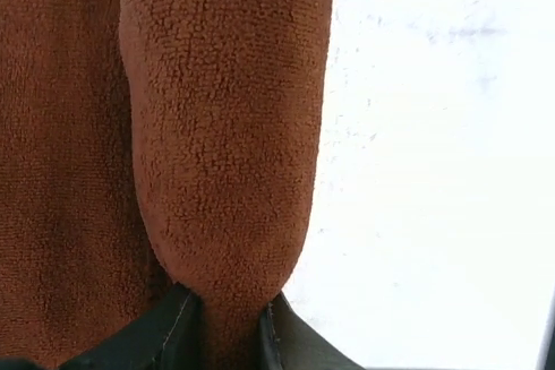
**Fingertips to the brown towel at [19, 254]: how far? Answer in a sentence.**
The gap from the gripper tips to the brown towel at [19, 254] is around 67 mm.

